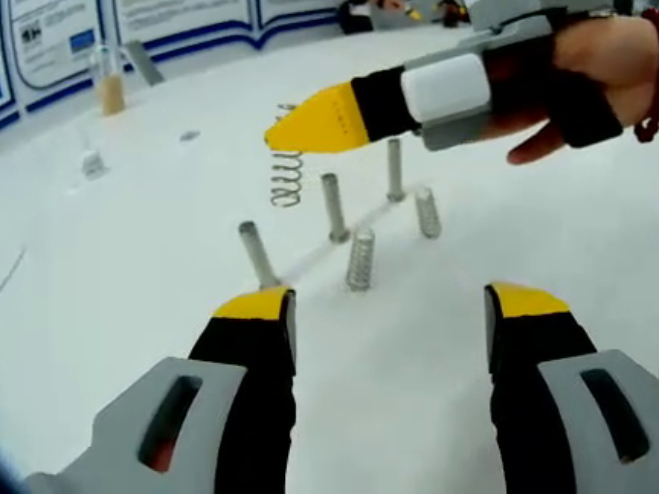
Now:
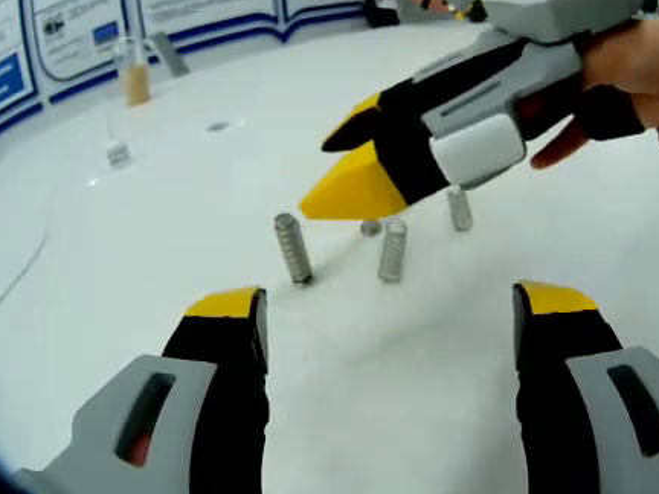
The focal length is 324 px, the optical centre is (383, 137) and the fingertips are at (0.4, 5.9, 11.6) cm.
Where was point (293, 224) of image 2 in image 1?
[255, 233]
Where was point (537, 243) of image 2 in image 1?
[508, 247]
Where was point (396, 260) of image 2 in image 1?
[365, 267]
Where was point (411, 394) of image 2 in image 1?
[383, 399]
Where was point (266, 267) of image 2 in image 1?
[235, 277]
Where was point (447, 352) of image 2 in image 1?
[418, 358]
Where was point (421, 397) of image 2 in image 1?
[394, 402]
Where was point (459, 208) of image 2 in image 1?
[428, 215]
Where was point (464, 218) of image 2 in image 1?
[432, 225]
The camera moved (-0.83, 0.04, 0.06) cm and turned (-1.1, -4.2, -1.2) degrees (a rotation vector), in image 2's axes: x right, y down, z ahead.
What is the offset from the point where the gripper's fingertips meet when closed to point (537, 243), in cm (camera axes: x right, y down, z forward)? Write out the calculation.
In image 1: (508, 247)
Lens distortion: too large to triangulate
Estimated depth: about 22.0 cm
Right of the camera: about 11.9 cm
Down from the camera: about 8.2 cm
From the fingertips = (right, down, depth) - fingertips = (11.9, 8.2, 22.0) - (0.4, 5.9, 11.6) = (11.5, 2.3, 10.4) cm
Would closing now pinch that exact spot? no
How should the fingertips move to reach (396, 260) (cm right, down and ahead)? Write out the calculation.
In image 1: (365, 267)
Lens distortion: too large to triangulate
Estimated depth: about 21.6 cm
Right of the camera: about 0.9 cm
Down from the camera: about 8.6 cm
From the fingertips = (right, down, depth) - fingertips = (0.9, 8.6, 21.6) - (0.4, 5.9, 11.6) = (0.5, 2.7, 10.0) cm
Would closing now pinch that exact spot? no
